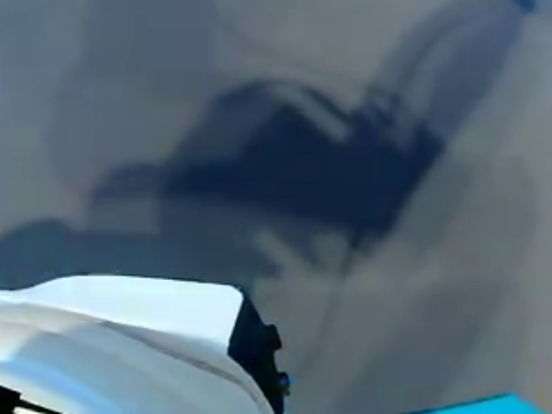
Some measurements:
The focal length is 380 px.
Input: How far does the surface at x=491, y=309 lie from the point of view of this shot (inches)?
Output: 14.3 inches
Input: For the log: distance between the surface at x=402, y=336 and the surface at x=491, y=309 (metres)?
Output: 0.117 metres
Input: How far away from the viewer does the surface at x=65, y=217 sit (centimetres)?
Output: 31.7 centimetres
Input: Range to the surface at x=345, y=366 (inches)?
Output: 13.5 inches
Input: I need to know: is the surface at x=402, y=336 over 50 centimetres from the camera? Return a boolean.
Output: false
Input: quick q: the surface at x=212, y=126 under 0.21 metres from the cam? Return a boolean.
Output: false
